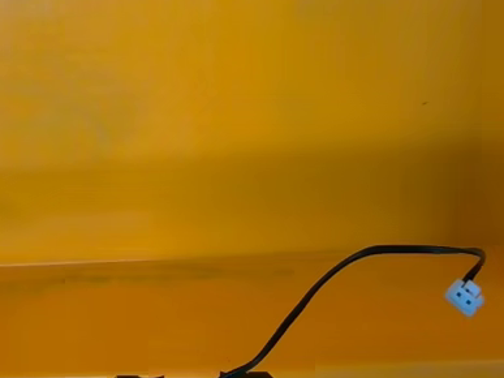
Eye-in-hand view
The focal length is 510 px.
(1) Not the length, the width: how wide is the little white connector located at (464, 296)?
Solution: It measures about 0.014 m.
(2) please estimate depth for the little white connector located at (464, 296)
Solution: That's 0.215 m.
